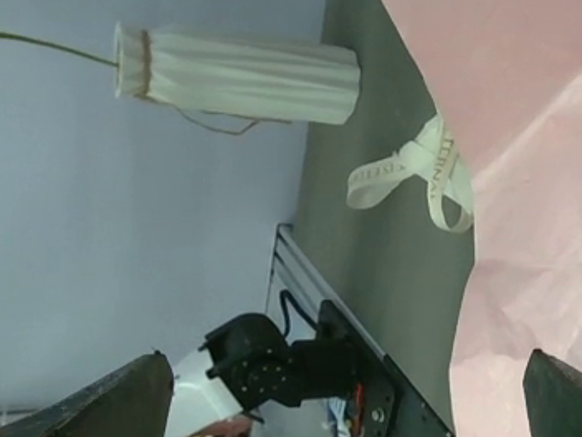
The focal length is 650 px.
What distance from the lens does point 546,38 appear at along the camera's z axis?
0.35 m

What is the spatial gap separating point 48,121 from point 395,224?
0.44 m

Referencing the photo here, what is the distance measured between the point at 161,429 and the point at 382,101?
0.54m

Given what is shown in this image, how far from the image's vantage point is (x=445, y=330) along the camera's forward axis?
52.2cm

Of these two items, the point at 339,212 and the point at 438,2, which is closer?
the point at 438,2

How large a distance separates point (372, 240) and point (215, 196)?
0.30 metres

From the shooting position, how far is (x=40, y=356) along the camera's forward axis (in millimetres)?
900

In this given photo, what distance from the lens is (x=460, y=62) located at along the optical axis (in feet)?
1.20

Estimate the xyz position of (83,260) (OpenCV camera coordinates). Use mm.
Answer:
(-267, 57, 872)

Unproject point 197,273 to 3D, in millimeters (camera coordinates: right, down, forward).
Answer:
(-129, 79, 926)

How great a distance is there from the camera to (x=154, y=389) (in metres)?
0.14

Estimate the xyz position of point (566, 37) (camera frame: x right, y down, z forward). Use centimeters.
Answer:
(15.2, -10.0, 35.3)

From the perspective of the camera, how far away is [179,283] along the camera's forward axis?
92.2 cm

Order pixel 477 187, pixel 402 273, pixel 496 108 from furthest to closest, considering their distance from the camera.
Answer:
pixel 402 273, pixel 477 187, pixel 496 108

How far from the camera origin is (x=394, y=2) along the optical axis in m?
0.33

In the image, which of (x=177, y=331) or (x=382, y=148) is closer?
(x=382, y=148)

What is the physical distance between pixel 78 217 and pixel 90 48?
206mm

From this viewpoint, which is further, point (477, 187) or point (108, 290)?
point (108, 290)

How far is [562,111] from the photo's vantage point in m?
0.38

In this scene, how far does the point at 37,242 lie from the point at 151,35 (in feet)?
1.14

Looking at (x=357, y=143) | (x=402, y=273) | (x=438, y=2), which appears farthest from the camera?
(x=357, y=143)

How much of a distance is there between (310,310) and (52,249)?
1.106 ft

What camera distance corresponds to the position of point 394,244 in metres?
0.61
